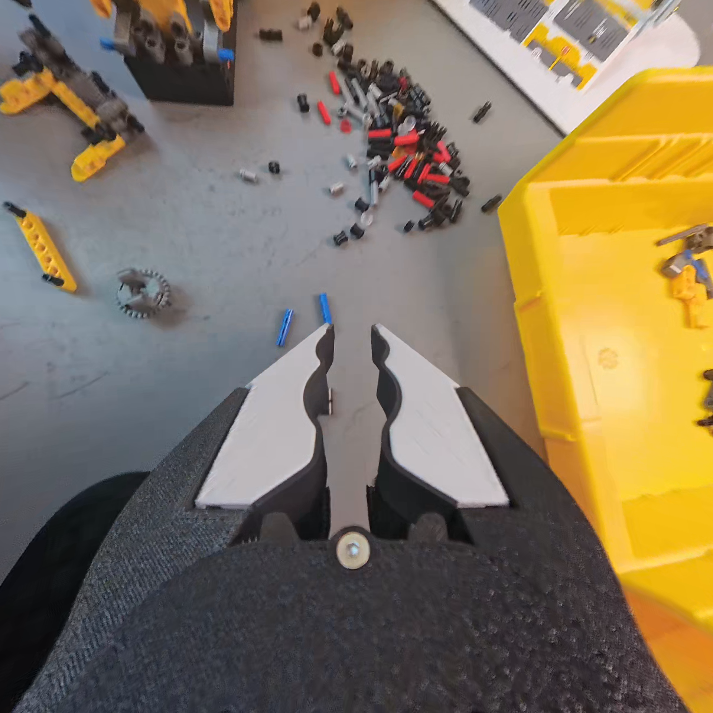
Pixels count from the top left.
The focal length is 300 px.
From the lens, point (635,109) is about 125 millimeters away.
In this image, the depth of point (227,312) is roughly 188 millimeters.
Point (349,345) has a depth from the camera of 193 millimeters.
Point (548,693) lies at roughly 38 millimeters from the camera.
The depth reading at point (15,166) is 187 millimeters.
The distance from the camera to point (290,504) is 68 millimeters.
